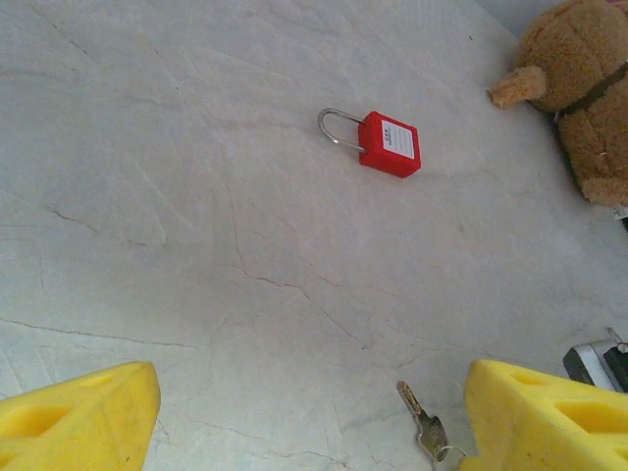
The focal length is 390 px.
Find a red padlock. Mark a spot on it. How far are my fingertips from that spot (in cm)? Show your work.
Where the fingertips would meet: pixel (311, 382), depth ~ 9.3 cm
Red padlock: pixel (389, 149), depth ~ 28.6 cm
Forward = object depth - fingertip depth = 28.6 - 9.3 = 19.3 cm
Right of the fingertips ~ 5.9 cm
Down from the fingertips ~ -10.0 cm
Distance = sqrt(forward**2 + right**2 + down**2) = sqrt(19.3**2 + 5.9**2 + (-10.0)**2) = 22.5 cm
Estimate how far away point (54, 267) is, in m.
0.179
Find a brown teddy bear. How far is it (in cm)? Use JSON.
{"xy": [570, 71], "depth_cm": 41.0}
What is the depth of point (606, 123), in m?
0.402
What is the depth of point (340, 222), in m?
0.269
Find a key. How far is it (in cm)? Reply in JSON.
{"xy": [433, 441], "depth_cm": 24.5}
